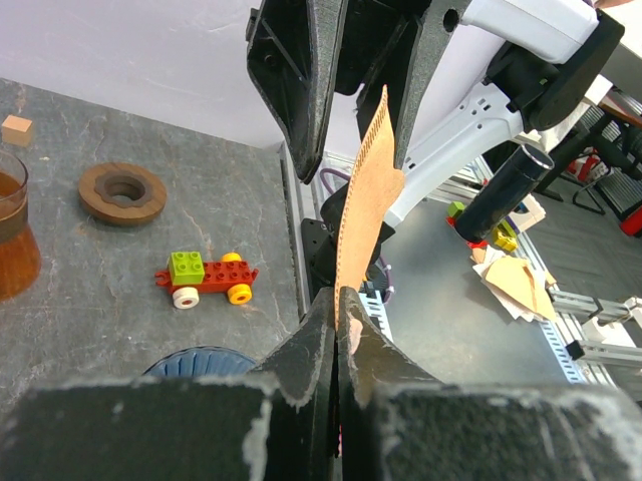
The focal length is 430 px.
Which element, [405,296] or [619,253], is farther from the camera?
[619,253]

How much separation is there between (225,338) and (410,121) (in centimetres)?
38.5

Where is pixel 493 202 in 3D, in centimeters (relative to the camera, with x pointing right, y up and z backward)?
(31.7, 6.9, -78.3)

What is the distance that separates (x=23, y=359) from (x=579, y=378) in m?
0.786

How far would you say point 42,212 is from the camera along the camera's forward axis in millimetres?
511

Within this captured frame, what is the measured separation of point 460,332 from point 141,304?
46.0cm

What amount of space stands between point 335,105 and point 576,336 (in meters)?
0.628

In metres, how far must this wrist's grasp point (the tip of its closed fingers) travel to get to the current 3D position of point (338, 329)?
0.045

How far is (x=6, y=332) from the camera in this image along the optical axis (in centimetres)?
41.2

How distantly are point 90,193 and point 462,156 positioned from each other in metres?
0.439

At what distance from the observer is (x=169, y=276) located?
0.496 meters

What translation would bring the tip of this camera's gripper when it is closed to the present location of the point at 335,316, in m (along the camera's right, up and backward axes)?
(-0.002, -0.001, 0.035)

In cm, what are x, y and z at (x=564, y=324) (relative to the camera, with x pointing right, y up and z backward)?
(46.6, -16.1, -80.4)

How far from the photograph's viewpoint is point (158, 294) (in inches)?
19.79

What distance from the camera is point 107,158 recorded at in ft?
1.997

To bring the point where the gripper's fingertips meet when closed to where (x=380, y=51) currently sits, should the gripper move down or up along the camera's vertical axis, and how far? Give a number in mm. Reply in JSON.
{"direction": "up", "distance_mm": 113}

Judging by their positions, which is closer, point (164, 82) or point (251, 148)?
point (164, 82)

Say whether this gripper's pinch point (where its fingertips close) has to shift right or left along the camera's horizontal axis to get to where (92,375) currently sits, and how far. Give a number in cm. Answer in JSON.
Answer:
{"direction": "left", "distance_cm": 22.0}

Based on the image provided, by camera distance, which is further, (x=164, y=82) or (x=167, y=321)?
(x=164, y=82)

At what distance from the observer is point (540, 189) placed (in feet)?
11.116

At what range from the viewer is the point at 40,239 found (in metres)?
0.488

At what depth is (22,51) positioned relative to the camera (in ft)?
2.105

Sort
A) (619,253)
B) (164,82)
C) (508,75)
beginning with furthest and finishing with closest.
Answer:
(619,253) > (164,82) > (508,75)

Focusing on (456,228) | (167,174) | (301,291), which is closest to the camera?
(301,291)

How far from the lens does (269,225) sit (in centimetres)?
65.3

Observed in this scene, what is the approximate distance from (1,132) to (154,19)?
255mm

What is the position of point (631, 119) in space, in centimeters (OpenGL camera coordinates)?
(218.1, 85.0, -291.6)
